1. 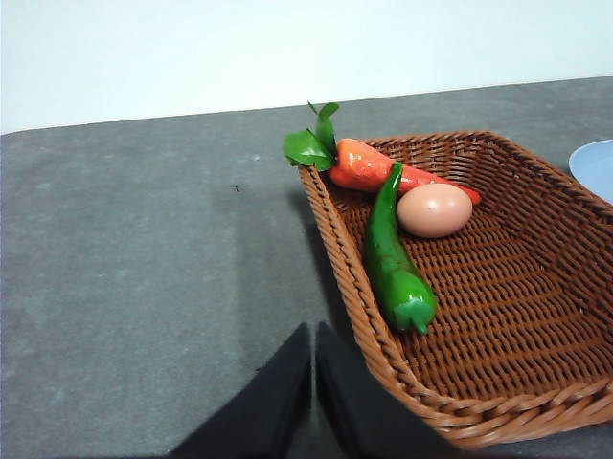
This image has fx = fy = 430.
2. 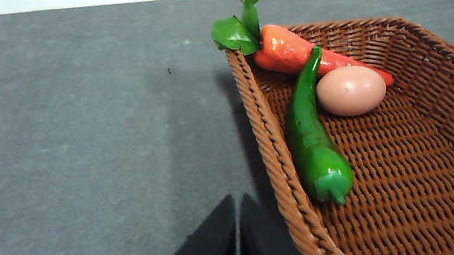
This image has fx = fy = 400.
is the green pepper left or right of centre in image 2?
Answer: right
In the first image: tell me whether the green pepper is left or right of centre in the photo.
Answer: right
